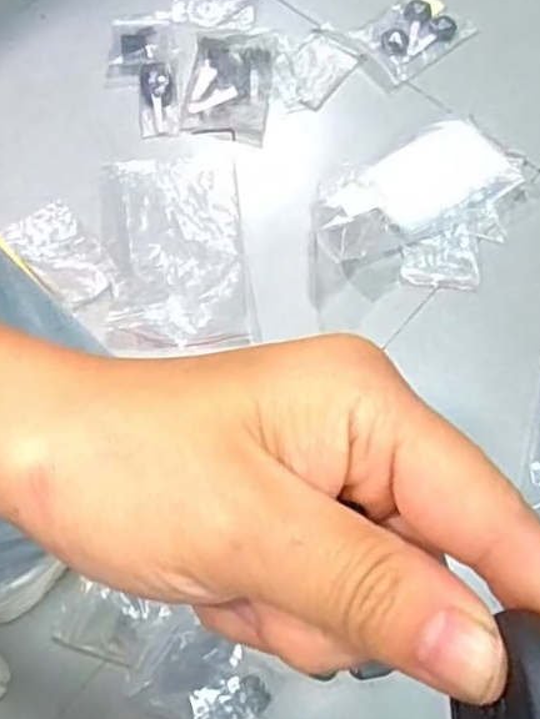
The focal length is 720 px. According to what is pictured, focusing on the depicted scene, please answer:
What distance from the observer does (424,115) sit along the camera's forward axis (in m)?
0.791

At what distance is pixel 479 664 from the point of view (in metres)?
0.117

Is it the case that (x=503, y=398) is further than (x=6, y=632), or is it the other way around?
(x=503, y=398)

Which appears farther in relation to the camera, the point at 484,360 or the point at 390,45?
the point at 390,45

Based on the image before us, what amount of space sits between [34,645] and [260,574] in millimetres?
551

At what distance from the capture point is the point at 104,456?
132 mm

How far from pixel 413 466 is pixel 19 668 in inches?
22.50

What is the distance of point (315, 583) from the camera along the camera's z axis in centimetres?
12.4

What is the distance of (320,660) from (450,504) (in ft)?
0.129

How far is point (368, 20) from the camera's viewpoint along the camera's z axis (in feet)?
2.788

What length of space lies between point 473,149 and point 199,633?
54.8 cm

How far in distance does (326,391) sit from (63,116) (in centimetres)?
76.6

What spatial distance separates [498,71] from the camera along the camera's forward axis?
32.44 inches

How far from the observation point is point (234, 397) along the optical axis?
0.431ft

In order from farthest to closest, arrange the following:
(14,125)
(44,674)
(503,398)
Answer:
(14,125) > (503,398) > (44,674)

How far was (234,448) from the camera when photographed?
12.7cm

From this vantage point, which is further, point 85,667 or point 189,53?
point 189,53

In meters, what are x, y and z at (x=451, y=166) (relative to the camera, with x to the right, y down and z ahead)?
(0.192, -0.204, 0.754)

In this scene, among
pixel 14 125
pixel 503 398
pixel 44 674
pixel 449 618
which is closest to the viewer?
pixel 449 618

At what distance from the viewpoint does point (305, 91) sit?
80.3 centimetres

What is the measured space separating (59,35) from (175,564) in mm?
849

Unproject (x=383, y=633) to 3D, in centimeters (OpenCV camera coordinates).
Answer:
(1.9, 4.7, 12.4)

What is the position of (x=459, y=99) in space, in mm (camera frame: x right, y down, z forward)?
(213, -294, 804)
